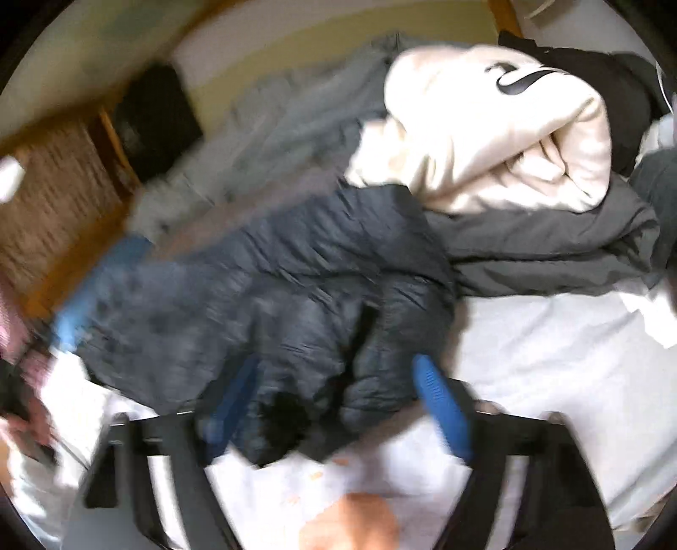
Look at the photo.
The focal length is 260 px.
est. distance the cream hoodie at (486,127) to pixel (352,489) = 27.2 cm
depth order pixel (411,266) vs pixel (417,127) - farther = pixel (417,127)
pixel (129,235)/pixel (370,399) farther from lens = pixel (129,235)
deeper object, the cream hoodie at (486,127) vs pixel (295,74) = pixel (295,74)
distance from pixel (411,266) to pixel (295,74) = 82.2 cm
camera depth of pixel (335,341) = 14.4 cm
depth to pixel (352,489) = 13.5 cm
